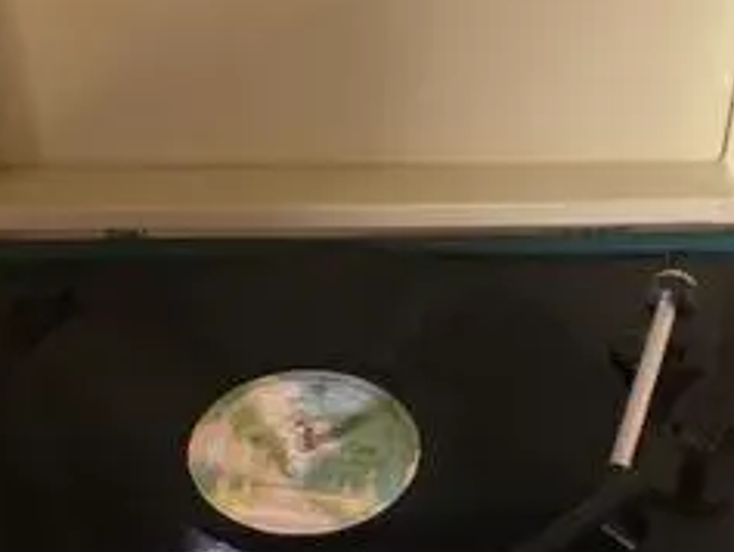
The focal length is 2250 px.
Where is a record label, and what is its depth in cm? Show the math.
Location: (305, 451)
Edges: (190, 460), (419, 445)
Apparent size = sqrt((419 - 190)**2 + (460 - 445)**2) = 229 px
Physical size ~ 10.4 cm
Depth = focal length * physical size / apparent size = 2250 * 10.4 / 229 = 102.2 cm
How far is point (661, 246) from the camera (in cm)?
116.7
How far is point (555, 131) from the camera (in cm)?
117.1
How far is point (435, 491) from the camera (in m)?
1.00
